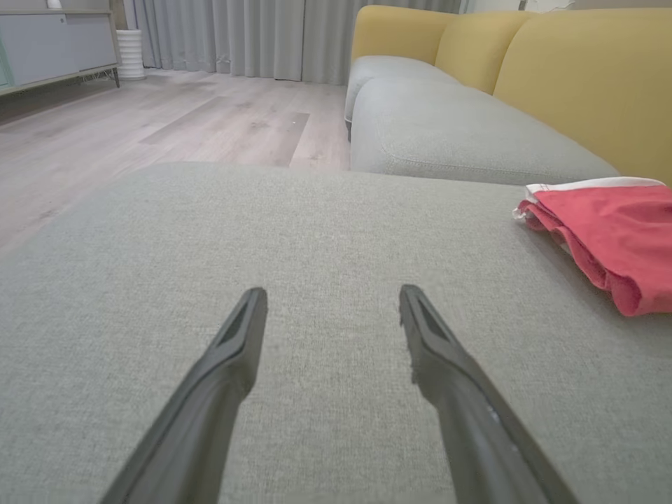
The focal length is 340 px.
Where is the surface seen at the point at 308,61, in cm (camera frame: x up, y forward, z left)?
(196.7, 357.3, 28.7)

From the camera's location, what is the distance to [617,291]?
0.245 m

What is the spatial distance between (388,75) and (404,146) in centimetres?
114.4

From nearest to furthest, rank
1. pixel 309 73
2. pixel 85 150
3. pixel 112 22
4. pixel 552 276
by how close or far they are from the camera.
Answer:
pixel 552 276
pixel 85 150
pixel 112 22
pixel 309 73

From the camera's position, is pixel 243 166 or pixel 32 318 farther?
pixel 243 166

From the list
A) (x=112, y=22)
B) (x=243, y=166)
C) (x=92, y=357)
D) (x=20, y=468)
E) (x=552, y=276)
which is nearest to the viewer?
(x=20, y=468)

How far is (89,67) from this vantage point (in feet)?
7.558

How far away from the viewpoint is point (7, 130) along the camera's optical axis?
1.640 m

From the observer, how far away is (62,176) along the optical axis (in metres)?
1.255

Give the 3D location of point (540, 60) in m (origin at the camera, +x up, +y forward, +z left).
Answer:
(0.680, 1.221, -0.725)

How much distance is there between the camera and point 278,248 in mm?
297

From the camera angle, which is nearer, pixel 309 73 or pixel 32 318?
pixel 32 318

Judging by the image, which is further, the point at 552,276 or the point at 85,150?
the point at 85,150

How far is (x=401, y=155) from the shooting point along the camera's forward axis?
70.6 cm

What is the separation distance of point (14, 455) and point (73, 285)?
12.6 centimetres

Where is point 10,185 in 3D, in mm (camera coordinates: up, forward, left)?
(241, 1168, 1162)

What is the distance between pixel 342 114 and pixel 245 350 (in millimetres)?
2663

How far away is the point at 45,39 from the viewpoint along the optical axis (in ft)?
6.183

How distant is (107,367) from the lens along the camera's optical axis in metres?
0.196

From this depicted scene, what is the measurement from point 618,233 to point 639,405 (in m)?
0.137

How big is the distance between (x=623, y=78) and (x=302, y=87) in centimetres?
288.9

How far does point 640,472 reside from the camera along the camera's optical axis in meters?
0.173

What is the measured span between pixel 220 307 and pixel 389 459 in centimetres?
14.5
